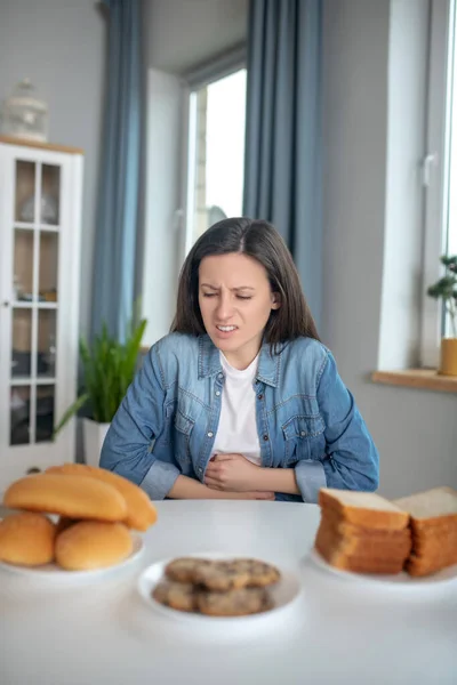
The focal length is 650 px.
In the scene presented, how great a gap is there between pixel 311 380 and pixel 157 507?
0.48 metres

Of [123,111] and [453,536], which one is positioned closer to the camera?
[453,536]

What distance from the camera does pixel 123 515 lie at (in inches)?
29.4

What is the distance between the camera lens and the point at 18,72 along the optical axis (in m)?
3.80

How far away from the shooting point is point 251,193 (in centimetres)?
281

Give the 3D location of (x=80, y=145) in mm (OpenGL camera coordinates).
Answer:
(-928, 1237, -4062)

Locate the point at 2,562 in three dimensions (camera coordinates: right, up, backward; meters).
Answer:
(-0.26, -0.25, -0.74)

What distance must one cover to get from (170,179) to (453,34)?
2.02 metres

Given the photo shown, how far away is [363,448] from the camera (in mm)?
1335

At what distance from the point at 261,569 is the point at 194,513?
1.23 feet

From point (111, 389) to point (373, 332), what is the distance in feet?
5.12

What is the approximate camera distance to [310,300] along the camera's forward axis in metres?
2.59

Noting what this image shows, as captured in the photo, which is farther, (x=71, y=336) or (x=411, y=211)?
(x=71, y=336)

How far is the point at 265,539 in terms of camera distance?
0.92 meters

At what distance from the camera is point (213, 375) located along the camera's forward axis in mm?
1429

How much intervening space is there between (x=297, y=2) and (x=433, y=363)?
61.8 inches

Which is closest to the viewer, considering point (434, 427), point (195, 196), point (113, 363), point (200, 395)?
point (200, 395)

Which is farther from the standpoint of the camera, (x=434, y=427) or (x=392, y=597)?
(x=434, y=427)

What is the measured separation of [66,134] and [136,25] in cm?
76

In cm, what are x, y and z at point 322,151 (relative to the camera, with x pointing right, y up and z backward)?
(39, 79, -268)

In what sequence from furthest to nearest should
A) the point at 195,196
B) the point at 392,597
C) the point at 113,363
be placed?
1. the point at 195,196
2. the point at 113,363
3. the point at 392,597

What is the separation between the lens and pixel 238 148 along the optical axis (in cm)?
370

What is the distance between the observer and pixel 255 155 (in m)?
2.81
